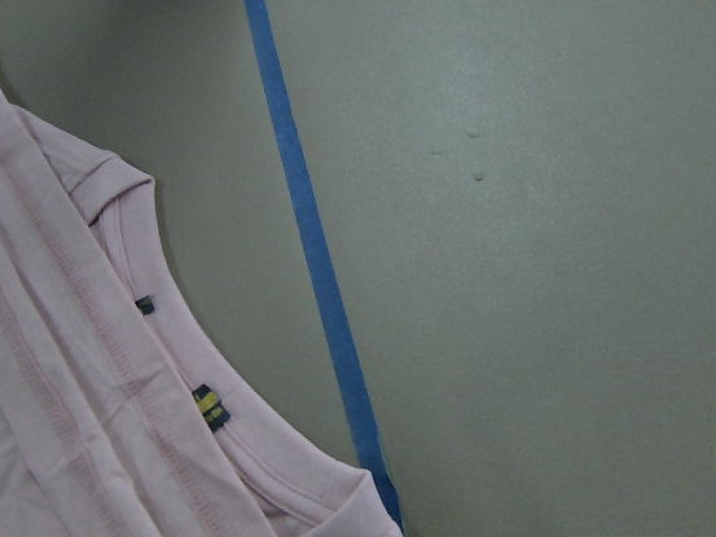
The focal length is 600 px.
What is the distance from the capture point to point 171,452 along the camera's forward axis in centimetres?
22.1

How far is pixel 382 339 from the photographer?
233 mm

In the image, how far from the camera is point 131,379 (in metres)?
0.23

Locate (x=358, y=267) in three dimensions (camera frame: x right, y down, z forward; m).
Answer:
(0.000, -0.001, 0.243)

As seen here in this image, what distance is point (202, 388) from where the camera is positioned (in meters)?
0.23

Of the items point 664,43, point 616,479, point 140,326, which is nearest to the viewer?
point 616,479

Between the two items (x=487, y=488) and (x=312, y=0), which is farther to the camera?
(x=312, y=0)

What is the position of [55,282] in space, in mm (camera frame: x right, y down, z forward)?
(-126, 6, 246)

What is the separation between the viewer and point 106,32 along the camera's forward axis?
0.29 meters

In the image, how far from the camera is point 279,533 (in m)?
0.21

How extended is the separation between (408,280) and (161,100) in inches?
5.63

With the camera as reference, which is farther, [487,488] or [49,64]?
[49,64]

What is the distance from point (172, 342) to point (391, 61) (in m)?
0.16

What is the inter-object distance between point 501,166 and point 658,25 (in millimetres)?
105

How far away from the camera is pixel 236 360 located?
0.23 meters

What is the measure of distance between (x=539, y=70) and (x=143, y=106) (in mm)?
182

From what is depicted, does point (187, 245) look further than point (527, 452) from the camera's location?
Yes

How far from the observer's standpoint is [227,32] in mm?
286

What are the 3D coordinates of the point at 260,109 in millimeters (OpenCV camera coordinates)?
(-44, -73, 271)

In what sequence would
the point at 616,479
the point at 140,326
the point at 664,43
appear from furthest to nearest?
the point at 664,43 → the point at 140,326 → the point at 616,479

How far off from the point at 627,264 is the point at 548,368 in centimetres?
5.4

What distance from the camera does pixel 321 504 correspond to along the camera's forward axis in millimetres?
213

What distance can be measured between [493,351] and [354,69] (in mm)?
143
